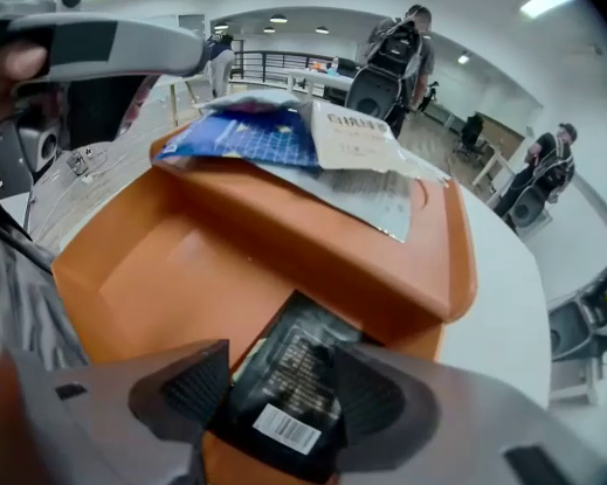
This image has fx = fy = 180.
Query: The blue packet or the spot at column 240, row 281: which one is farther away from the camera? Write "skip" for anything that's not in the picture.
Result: In terms of distance to the camera, between the blue packet and the spot at column 240, row 281 the larger belongs to the spot at column 240, row 281.
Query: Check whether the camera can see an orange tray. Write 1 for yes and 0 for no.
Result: 1
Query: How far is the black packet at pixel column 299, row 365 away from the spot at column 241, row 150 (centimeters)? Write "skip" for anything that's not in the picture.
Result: A straight line from the black packet at pixel column 299, row 365 to the spot at column 241, row 150 would be 13.5cm long.
